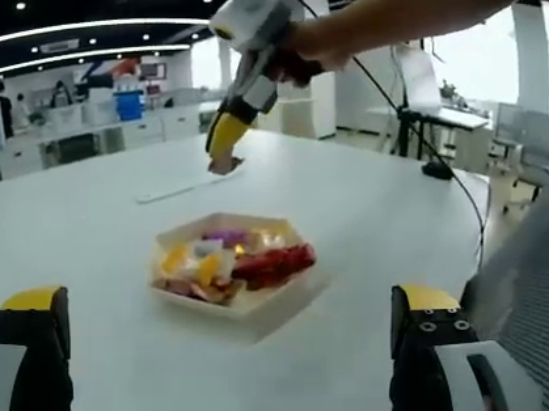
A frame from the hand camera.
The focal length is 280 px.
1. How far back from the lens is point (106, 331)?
24.0 cm
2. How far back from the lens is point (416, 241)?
40.9 cm
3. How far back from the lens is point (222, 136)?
27.2 cm
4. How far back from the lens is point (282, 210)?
53.0 cm
